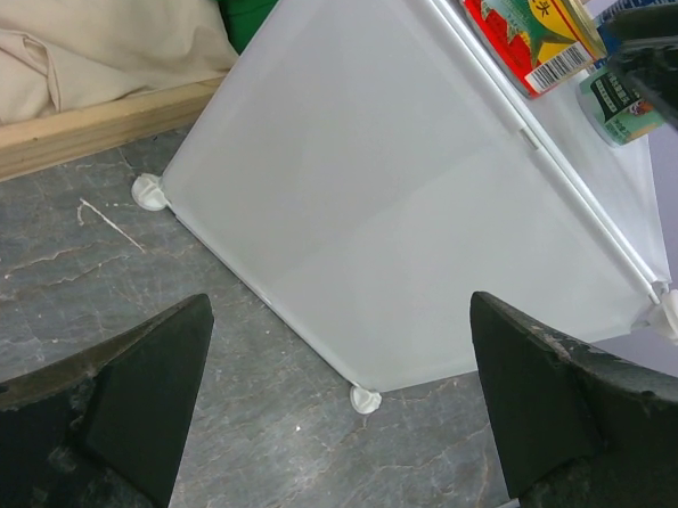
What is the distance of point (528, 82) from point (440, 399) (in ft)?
1.382

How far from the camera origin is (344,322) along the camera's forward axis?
41.5cm

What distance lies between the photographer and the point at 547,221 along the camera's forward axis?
26.7 cm

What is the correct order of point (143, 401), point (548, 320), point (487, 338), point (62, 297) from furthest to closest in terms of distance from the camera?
point (62, 297)
point (548, 320)
point (487, 338)
point (143, 401)

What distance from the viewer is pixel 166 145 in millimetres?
456

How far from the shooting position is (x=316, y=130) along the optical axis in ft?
0.975

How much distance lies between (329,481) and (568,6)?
0.420m

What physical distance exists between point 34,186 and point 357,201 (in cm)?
26.7

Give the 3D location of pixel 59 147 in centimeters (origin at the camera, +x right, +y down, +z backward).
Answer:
(-22.7, -8.7, -36.0)

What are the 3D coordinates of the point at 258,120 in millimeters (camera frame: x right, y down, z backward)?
(-57, -95, -312)

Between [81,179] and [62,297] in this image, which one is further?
[81,179]

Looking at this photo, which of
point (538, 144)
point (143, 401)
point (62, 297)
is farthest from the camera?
point (62, 297)

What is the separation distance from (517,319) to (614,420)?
49 millimetres

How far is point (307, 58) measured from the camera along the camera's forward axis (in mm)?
268

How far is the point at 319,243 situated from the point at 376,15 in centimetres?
17.9

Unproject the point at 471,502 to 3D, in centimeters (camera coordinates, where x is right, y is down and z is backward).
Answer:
(15.7, 29.6, -52.6)

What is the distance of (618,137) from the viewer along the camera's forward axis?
358 mm

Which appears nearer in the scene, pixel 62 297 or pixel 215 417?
pixel 62 297

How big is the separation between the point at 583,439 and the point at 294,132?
269 mm

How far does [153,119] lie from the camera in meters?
0.420

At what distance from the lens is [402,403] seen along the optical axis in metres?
0.520

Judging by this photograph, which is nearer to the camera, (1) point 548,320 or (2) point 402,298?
(1) point 548,320

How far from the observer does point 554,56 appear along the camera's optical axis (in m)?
0.237
